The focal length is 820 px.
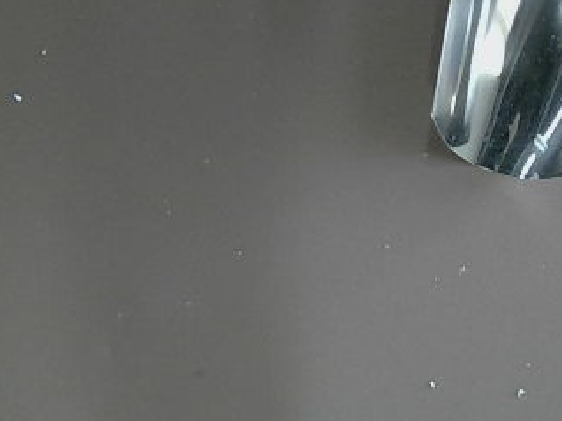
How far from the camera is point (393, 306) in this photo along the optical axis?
0.370 meters

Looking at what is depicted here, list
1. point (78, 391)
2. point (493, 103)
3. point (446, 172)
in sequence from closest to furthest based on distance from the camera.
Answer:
point (493, 103), point (446, 172), point (78, 391)

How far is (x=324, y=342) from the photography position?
37.5cm

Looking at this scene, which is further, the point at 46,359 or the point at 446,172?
the point at 46,359

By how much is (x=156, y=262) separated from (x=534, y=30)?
195mm

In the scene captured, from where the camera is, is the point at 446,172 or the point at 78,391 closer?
the point at 446,172

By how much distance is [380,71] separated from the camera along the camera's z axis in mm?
360

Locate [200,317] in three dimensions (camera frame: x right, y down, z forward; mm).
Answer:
(-36, 48, 380)

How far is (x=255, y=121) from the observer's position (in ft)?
1.211

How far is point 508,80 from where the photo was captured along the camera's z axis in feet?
1.088

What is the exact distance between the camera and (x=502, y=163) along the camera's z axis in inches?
13.68

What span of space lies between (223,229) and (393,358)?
0.318 ft

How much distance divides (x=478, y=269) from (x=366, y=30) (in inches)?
4.67

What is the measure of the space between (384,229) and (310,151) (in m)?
0.048

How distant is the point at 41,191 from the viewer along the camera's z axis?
1.258ft

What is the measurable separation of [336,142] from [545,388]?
14.8cm

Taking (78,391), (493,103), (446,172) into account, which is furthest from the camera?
(78,391)

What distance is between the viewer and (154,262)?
38.0 cm

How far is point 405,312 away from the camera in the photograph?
0.369 metres

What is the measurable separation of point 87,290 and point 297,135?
0.389ft

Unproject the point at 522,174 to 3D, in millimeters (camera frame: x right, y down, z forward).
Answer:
(105, -16, 348)

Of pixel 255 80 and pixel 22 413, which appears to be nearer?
pixel 255 80

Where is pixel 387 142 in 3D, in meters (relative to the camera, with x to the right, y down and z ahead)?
(0.048, -0.031, 0.363)
